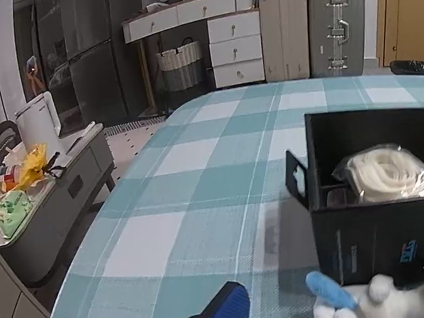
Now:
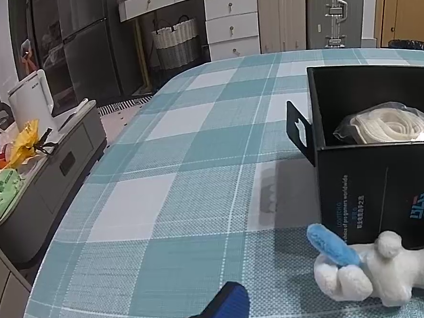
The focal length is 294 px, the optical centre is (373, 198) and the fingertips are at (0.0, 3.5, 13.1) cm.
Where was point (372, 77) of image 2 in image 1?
[368, 120]
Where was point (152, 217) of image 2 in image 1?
[164, 256]
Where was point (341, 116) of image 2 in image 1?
[338, 158]
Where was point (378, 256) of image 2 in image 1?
[369, 300]
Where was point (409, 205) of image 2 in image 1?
[399, 251]
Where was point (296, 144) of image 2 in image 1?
[294, 194]
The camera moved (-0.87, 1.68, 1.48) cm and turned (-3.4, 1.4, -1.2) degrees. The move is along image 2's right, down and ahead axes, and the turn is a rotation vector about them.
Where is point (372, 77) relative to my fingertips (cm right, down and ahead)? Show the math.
Same point in image 1: (368, 120)
Lens distortion: too large to triangulate
Depth ≈ 21.4 cm
Right of the camera ≈ -0.1 cm
Down from the camera ≈ -9.4 cm
Offset = (right, down, depth) − fingertips = (-0.1, -9.4, 21.4) − (0.0, 3.5, 13.1) = (-0.1, -12.9, 8.3) cm
If I closed now, would that point be between the fingertips? no
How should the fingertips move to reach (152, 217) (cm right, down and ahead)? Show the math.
Same point in image 1: (164, 256)
Lens distortion: too large to triangulate
Depth ≈ 17.4 cm
Right of the camera ≈ -16.5 cm
Down from the camera ≈ 1.4 cm
Offset = (right, down, depth) − fingertips = (-16.5, 1.4, 17.4) − (0.0, 3.5, 13.1) = (-16.5, -2.1, 4.3) cm
If I closed now, would that point be between the fingertips? no
